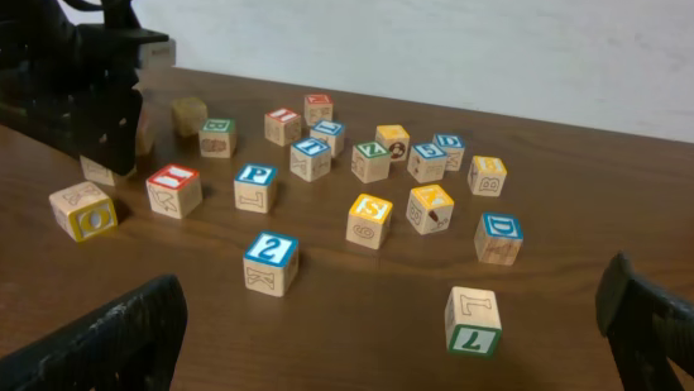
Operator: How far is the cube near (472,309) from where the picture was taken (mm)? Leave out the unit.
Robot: 267
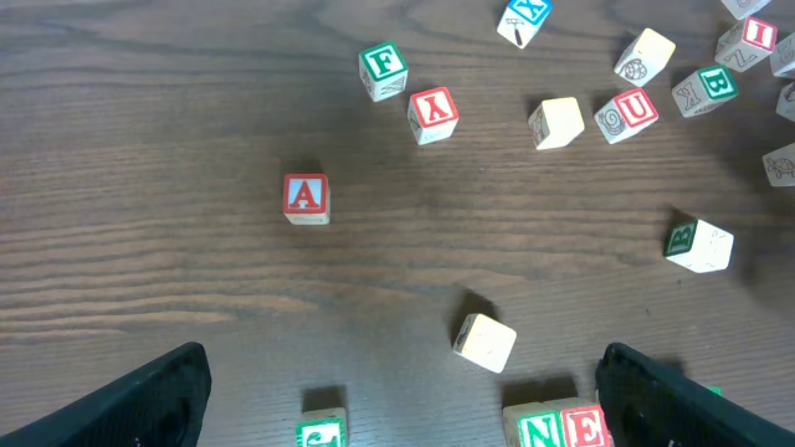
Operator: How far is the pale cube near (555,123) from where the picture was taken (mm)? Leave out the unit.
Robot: 316
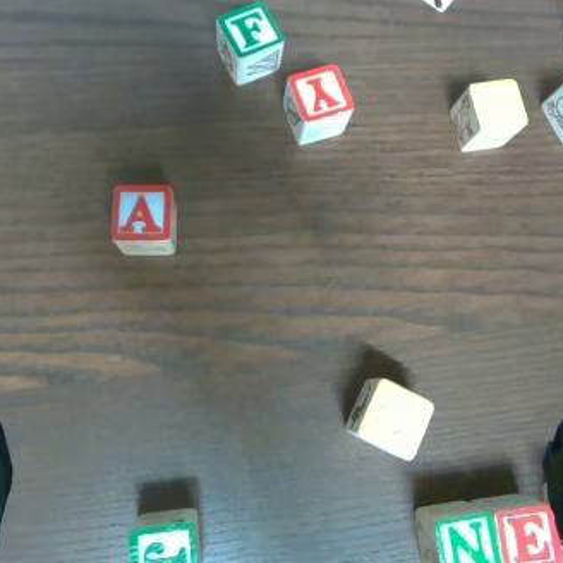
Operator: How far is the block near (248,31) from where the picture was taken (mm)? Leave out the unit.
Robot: 315
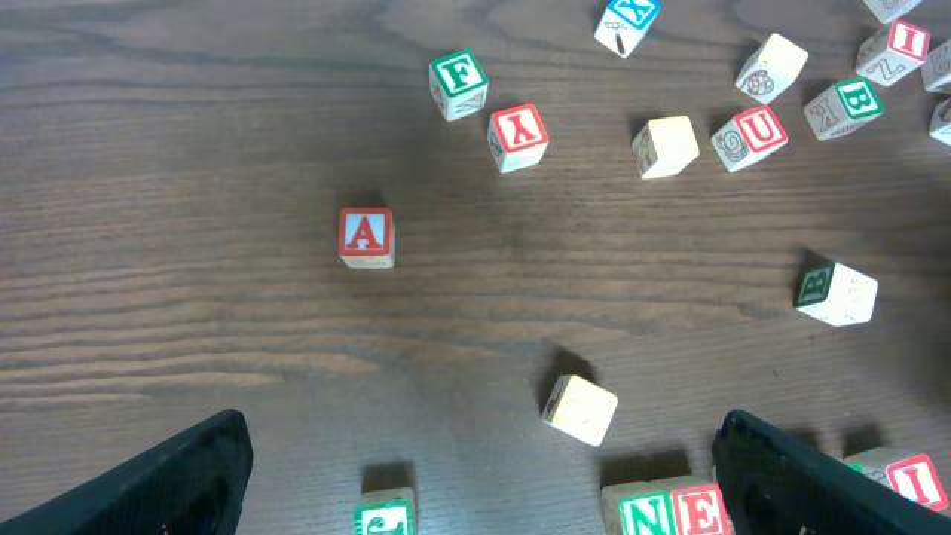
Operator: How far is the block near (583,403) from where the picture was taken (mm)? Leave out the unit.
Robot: 273
